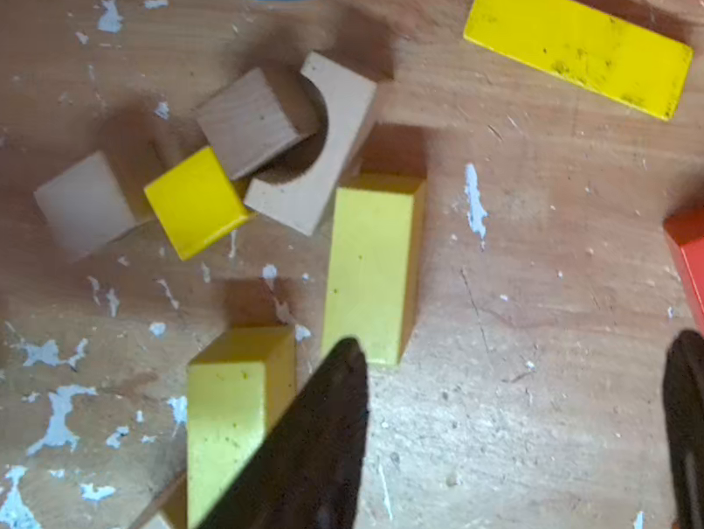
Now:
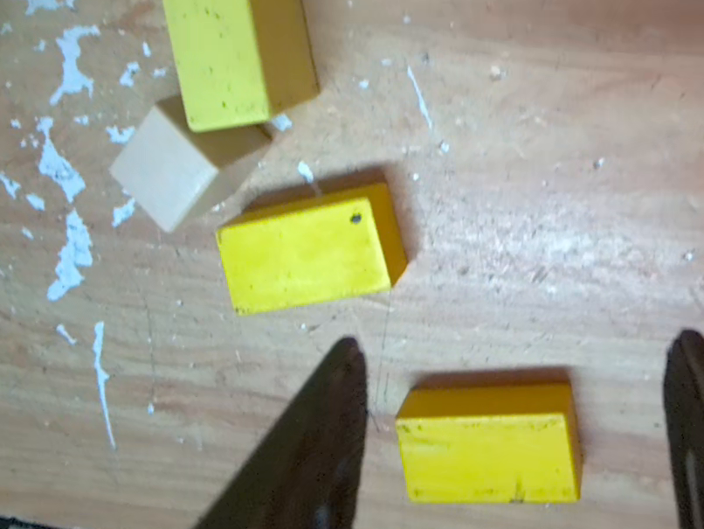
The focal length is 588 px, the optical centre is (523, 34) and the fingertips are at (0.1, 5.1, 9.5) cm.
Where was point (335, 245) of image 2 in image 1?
out of view
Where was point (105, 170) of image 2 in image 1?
[70, 525]
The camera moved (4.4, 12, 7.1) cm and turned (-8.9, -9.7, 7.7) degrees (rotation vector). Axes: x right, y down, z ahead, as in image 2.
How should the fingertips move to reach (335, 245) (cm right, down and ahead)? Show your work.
In image 1: out of view, so can't triangulate
Depth by eye ≈ 19.5 cm
Right of the camera ≈ -6.3 cm
Down from the camera ≈ 6.6 cm
Offset = (right, down, depth) - fingertips = (-6.3, 6.6, 19.5) - (0.1, 5.1, 9.5) = (-6.4, 1.5, 10.0) cm
Would closing now pinch that exact spot? no
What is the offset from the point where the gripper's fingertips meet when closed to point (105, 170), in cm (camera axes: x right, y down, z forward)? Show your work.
In image 1: (70, 525)
Lens distortion: small, but non-square pixels can throw off triangulation
Depth by eye ≈ 22.7 cm
Right of the camera ≈ -16.2 cm
Down from the camera ≈ 4.9 cm
Offset = (right, down, depth) - fingertips = (-16.2, 4.9, 22.7) - (0.1, 5.1, 9.5) = (-16.3, -0.2, 13.2) cm
Would closing now pinch that exact spot? no
